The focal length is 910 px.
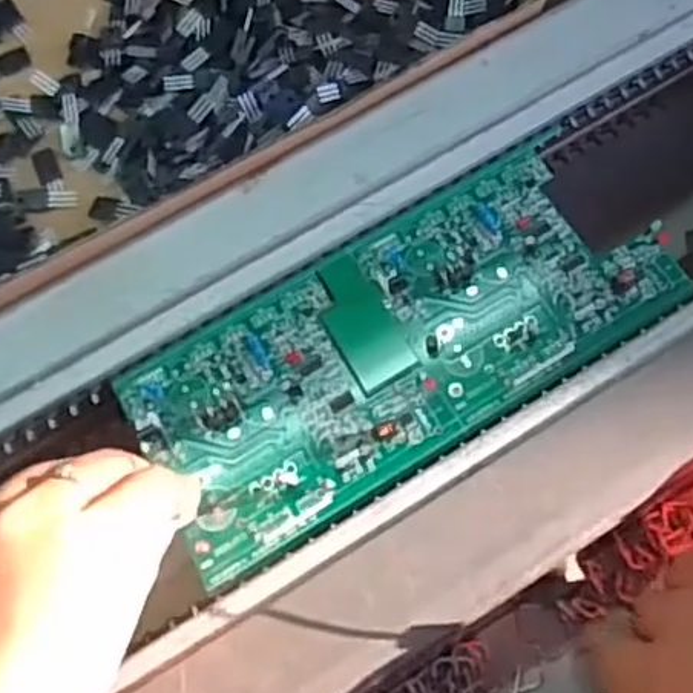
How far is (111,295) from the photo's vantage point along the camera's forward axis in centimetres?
37.7

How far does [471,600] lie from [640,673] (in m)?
0.06

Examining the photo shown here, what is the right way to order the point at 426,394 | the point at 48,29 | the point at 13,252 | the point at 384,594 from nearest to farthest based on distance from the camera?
the point at 384,594, the point at 426,394, the point at 13,252, the point at 48,29

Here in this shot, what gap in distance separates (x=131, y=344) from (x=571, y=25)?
9.36 inches

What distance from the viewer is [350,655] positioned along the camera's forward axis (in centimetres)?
32.2

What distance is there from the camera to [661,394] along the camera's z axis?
337mm

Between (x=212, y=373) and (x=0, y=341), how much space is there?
8.6 centimetres

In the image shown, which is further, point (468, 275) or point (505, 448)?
point (468, 275)

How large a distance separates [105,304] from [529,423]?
17.5 centimetres

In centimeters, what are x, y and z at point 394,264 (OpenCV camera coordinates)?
(2.0, -3.5, 37.8)

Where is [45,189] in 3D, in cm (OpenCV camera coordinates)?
(-13.5, -7.1, 40.8)

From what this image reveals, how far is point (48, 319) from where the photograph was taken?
1.232 ft

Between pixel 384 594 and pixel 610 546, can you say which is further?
pixel 610 546

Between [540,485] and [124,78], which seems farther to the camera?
[124,78]

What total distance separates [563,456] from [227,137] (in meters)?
0.20

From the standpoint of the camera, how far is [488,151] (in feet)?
1.27

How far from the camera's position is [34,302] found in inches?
14.90

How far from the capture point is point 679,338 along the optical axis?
1.126 feet

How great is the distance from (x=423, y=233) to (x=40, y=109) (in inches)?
7.33

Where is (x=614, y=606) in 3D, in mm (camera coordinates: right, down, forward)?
(103, 99, 363)

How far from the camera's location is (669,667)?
294 mm

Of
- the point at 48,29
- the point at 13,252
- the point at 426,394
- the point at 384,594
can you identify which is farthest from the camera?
the point at 48,29

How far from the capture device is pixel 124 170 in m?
0.41
